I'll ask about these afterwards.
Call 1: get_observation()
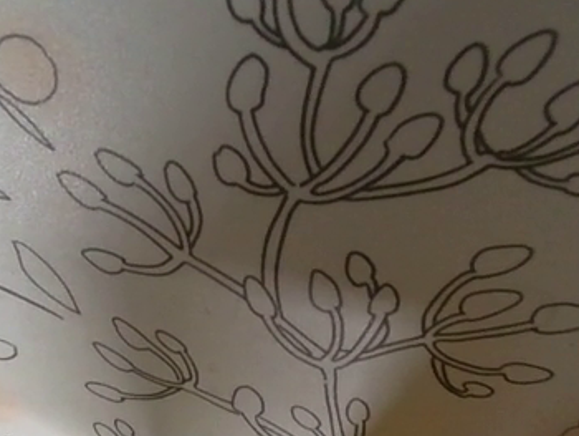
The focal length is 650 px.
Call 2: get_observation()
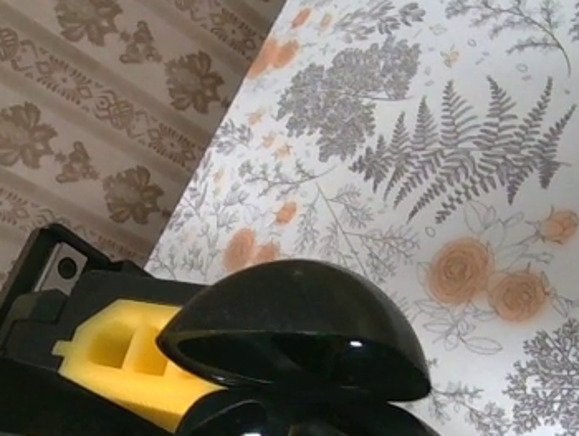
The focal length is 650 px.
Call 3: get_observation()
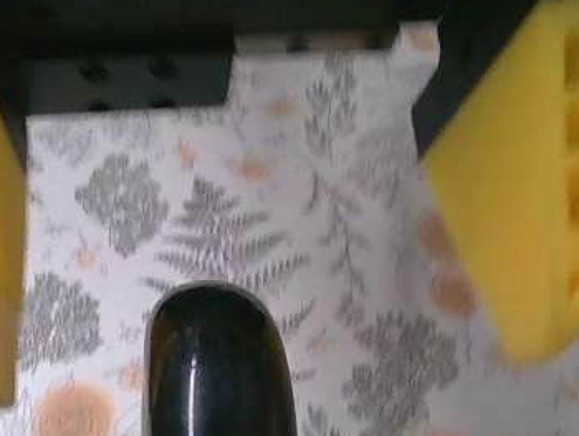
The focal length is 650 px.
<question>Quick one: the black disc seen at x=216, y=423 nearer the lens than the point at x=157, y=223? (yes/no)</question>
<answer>yes</answer>
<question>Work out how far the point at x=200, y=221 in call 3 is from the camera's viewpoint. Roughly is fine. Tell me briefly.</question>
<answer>Maybe 39 centimetres.</answer>
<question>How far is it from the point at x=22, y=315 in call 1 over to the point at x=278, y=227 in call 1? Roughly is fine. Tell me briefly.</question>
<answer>Roughly 4 centimetres.</answer>
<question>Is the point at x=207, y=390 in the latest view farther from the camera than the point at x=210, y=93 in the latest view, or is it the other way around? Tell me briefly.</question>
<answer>the point at x=210, y=93 in the latest view</answer>
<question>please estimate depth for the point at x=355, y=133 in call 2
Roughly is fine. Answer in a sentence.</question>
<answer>It's about 50 centimetres away.</answer>
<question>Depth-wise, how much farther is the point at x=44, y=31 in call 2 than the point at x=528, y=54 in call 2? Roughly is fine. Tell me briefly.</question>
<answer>Just about 22 centimetres.</answer>
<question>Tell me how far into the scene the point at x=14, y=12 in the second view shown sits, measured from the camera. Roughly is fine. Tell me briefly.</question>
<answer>Roughly 61 centimetres.</answer>
